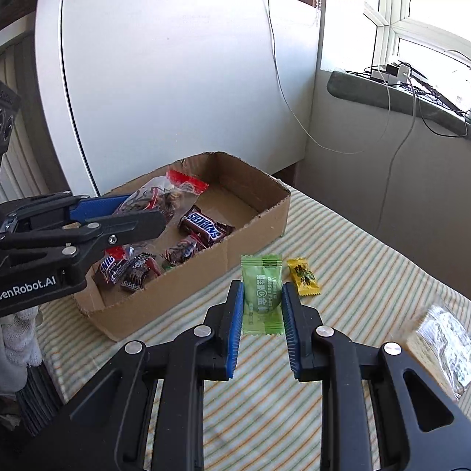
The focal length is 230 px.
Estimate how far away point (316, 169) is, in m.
0.721
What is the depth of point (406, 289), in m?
0.237
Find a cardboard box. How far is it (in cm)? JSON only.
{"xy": [258, 234], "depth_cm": 24.7}
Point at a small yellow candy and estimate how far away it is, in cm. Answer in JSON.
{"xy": [303, 276], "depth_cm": 24.2}
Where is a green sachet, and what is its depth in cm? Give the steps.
Pixel: (261, 292)
Edges: (261, 255), (263, 334)
Span in the image = √((263 − 261)² + (334 − 255)²) = 79 px
Real span ≈ 4.5 cm
Distance = focal length × real span ÷ span in the image = 230 × 4.5 ÷ 79 = 13.1 cm
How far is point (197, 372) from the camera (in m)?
0.060
